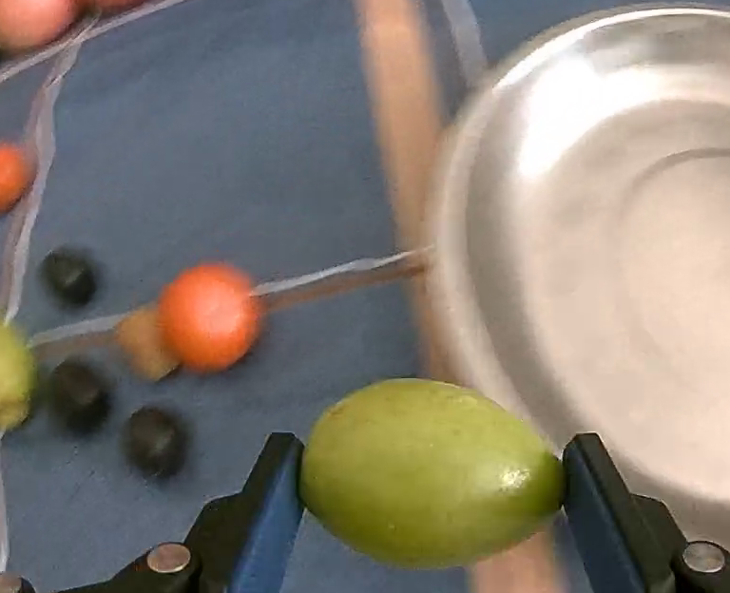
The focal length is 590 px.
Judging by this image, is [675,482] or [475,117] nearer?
[675,482]

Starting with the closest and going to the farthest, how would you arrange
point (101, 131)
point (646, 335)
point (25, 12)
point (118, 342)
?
1. point (646, 335)
2. point (118, 342)
3. point (101, 131)
4. point (25, 12)

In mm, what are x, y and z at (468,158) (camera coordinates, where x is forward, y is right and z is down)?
(190, 34, -47)

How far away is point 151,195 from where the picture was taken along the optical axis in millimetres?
254

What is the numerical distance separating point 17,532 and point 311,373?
0.480 ft

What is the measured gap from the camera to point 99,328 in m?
0.230

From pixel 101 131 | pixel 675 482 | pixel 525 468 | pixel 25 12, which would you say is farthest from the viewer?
pixel 25 12

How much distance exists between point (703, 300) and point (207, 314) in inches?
6.79

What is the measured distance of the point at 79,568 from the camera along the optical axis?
186 mm

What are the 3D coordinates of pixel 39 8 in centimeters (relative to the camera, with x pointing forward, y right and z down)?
(32.0, -23.0, -19.5)

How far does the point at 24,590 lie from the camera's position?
2.66 inches

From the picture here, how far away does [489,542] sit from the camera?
0.100 metres

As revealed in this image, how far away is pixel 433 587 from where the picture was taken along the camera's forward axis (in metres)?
0.163

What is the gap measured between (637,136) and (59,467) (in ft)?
0.891

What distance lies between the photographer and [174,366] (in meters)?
0.208

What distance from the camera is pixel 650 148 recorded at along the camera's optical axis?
0.211 metres

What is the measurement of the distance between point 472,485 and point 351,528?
0.082 ft

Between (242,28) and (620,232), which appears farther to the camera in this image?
(242,28)

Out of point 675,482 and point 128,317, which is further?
point 128,317

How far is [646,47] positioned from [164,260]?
0.731 feet

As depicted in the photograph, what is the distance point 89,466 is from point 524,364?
0.548ft

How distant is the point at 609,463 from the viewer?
0.097m

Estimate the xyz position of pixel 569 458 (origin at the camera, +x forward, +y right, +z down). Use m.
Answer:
(0.105, 0.039, 0.032)
